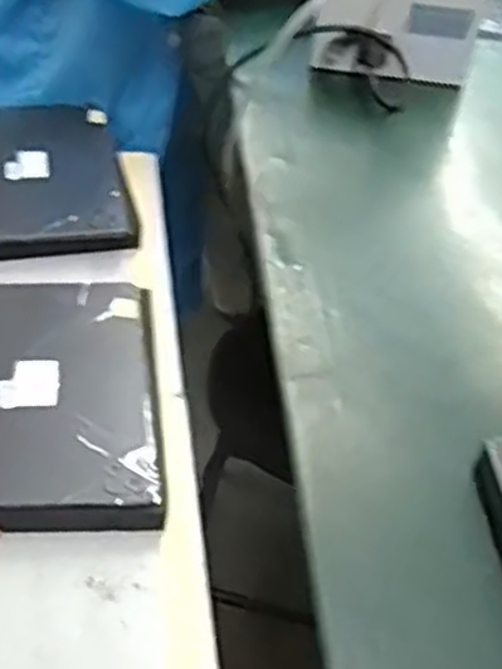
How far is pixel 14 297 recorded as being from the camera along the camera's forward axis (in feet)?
2.620

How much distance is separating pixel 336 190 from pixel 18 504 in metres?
0.516

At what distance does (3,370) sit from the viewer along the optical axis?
2.373 feet

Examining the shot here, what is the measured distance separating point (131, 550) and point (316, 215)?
477 millimetres

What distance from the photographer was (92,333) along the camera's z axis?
77.2 cm

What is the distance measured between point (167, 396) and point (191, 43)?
721 mm

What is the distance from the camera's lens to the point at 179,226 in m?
1.358

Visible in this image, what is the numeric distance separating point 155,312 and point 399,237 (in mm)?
301

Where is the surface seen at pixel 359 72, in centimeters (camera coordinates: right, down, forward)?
(10.2, -25.7, 95.1)

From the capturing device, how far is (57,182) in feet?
3.074

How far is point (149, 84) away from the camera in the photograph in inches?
49.23

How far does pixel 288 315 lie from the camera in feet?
2.269

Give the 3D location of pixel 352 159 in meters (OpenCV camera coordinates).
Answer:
(0.100, -0.179, 0.983)

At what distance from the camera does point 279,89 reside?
975mm

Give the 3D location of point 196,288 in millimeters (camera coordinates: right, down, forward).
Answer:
(-86, -67, 1386)

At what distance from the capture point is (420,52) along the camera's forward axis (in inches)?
37.01
